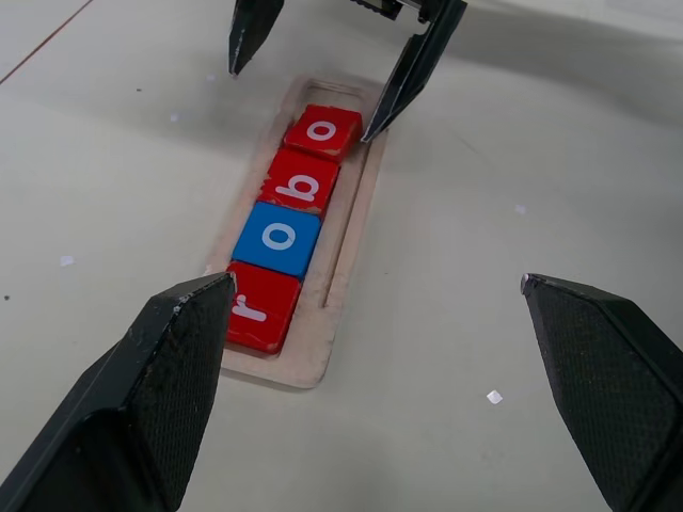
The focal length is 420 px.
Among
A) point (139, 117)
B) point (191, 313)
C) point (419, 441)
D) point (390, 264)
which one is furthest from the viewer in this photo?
point (139, 117)

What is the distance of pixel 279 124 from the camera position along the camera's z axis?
22.2 cm

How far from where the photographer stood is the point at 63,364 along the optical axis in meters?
0.158

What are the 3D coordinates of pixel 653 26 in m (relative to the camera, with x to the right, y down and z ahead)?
(0.222, -0.165, 0.295)

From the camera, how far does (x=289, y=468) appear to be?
0.481 ft

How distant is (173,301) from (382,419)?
108 mm

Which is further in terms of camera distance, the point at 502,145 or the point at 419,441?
the point at 502,145

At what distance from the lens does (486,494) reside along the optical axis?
0.146 meters

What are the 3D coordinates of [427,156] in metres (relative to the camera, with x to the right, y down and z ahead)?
(0.045, -0.053, 0.220)

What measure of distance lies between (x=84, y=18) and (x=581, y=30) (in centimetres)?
32.3

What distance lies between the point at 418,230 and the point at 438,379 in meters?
0.069

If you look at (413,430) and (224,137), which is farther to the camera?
(224,137)

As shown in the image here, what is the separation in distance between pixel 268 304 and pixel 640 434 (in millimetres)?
128

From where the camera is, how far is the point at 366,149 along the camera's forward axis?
219 millimetres

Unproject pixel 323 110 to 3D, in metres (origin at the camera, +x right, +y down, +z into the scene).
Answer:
(-0.009, -0.077, 0.220)

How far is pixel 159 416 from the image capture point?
0.211 feet

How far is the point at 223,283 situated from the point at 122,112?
17.3cm

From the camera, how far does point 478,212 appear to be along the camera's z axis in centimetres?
20.5

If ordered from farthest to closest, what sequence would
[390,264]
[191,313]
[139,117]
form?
1. [139,117]
2. [390,264]
3. [191,313]

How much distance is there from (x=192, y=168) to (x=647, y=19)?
33.2 centimetres

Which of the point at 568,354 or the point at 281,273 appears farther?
the point at 281,273

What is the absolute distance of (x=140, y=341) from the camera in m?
0.066

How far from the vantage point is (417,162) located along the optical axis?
21.8cm
